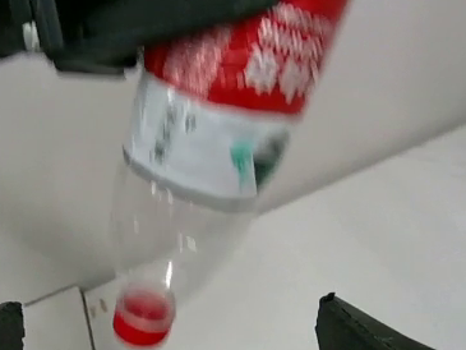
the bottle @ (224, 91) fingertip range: 90 mm.
